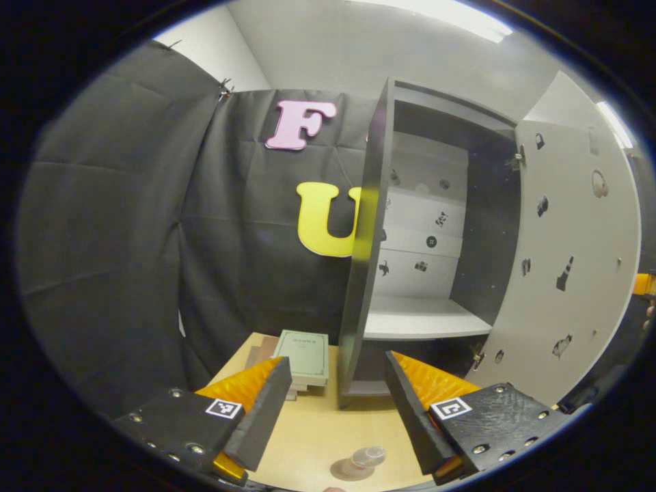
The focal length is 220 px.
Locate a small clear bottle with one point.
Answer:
(367, 456)

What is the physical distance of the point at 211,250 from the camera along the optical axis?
83.1cm

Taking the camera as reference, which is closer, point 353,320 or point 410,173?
point 353,320

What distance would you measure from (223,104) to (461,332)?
142.7cm

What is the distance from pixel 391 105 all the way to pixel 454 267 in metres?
0.602

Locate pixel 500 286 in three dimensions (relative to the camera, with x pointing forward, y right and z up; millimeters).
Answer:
(412, 431, -114)

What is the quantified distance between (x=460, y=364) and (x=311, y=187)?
89.3cm

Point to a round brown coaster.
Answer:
(339,473)

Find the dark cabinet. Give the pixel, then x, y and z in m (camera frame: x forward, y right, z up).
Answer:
[372,225], at (0.382, 0.080, 0.041)

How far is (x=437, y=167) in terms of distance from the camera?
0.639 m

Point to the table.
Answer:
(325,430)

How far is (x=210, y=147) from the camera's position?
0.811 meters

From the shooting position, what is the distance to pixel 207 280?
85.1 cm

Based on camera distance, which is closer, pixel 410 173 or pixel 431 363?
pixel 431 363

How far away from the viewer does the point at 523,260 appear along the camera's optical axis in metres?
0.339

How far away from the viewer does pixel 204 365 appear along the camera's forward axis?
2.814ft

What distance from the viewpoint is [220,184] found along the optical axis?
0.830 meters

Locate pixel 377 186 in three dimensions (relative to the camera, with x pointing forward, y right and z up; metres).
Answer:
(0.375, 0.089, 0.124)

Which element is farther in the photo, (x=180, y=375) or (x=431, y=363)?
(x=180, y=375)

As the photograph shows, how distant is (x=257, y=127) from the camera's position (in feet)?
2.771

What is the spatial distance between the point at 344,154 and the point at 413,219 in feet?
1.508
